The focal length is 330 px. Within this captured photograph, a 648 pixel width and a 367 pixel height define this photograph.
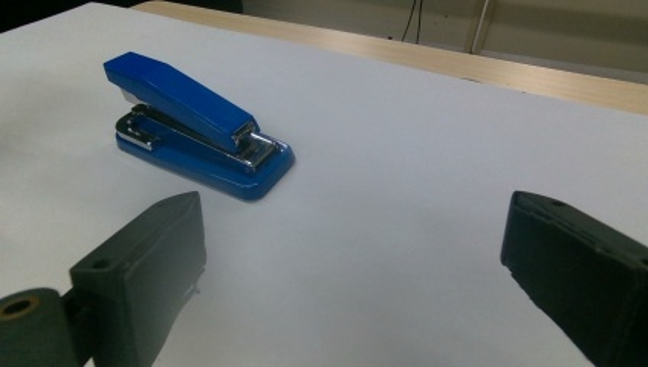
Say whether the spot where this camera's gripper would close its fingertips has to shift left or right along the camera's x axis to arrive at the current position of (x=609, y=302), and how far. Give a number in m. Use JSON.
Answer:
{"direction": "right", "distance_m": 0.046}

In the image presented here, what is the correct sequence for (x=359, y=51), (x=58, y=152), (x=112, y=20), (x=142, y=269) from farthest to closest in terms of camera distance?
1. (x=112, y=20)
2. (x=359, y=51)
3. (x=58, y=152)
4. (x=142, y=269)

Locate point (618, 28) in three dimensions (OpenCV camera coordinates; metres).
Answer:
(0.943, -0.495, 1.059)

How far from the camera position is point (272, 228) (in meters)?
0.187

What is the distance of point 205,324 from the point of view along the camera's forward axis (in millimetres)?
151

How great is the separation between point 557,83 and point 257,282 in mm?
343

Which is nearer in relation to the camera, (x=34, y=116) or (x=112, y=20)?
(x=34, y=116)

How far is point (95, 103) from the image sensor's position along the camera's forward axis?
0.289 meters

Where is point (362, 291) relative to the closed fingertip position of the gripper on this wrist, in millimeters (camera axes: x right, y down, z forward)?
(10, 45, 46)

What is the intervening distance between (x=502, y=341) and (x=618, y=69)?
1.423 metres

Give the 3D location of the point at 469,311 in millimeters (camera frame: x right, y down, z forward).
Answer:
(66, 58, 150)

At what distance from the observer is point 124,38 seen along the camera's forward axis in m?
0.389

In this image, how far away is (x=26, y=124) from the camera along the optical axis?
0.271 m

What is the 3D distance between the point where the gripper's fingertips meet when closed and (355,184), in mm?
97

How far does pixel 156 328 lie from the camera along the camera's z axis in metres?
0.068

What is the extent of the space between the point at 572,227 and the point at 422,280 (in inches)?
3.81

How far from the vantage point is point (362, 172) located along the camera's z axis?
0.711 ft

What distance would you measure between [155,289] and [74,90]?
32.9cm

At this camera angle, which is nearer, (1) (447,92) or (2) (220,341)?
(2) (220,341)

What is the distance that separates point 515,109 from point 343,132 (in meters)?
0.138

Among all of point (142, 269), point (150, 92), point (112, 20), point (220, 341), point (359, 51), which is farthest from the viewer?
point (112, 20)

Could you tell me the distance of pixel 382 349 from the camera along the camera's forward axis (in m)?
0.140

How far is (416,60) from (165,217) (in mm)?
357

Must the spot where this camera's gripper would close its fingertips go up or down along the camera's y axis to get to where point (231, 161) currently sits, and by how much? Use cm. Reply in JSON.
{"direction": "up", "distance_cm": 2.0}

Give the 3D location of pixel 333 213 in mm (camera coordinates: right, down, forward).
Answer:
(6, 18, 193)

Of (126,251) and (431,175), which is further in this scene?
(431,175)

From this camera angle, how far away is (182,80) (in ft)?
0.677
